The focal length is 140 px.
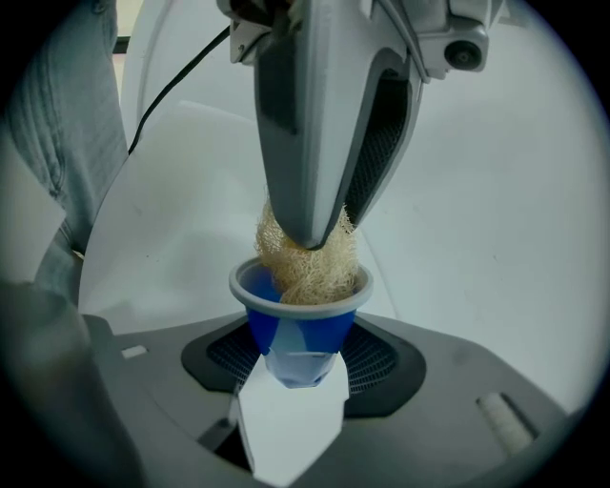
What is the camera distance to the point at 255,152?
1.043 ft

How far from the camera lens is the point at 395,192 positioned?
1.302 ft

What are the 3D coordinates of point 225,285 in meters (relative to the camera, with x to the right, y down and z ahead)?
(-0.096, 0.055, 0.162)

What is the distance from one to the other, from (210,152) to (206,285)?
262mm

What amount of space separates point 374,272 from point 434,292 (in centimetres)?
18.0

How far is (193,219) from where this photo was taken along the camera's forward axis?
0.17m

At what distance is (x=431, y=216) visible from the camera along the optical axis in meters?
0.32

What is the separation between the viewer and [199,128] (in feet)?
0.80

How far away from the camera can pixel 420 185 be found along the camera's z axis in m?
0.33

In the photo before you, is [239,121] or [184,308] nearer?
[184,308]

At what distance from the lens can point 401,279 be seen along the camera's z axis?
372 millimetres

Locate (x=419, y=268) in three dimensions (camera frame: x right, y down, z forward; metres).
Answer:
(0.326, 0.076, 0.335)

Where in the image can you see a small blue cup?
(299, 328)

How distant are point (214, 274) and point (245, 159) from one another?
0.26 meters

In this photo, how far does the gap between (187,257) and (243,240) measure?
8.1cm

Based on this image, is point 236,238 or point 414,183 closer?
point 236,238

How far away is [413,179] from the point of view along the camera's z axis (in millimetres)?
351

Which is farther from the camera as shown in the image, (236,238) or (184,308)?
(236,238)
